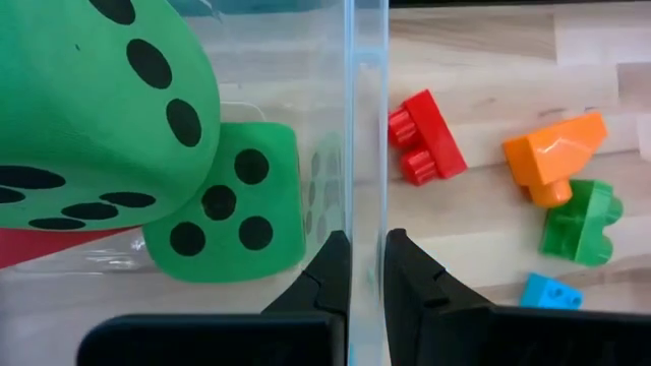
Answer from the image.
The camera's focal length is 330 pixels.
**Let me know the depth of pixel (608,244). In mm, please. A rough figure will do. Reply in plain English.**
Estimated at 245 mm.

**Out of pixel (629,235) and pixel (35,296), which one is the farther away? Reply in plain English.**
I'd go with pixel (629,235).

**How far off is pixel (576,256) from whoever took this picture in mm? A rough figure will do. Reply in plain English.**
I'd estimate 238 mm.

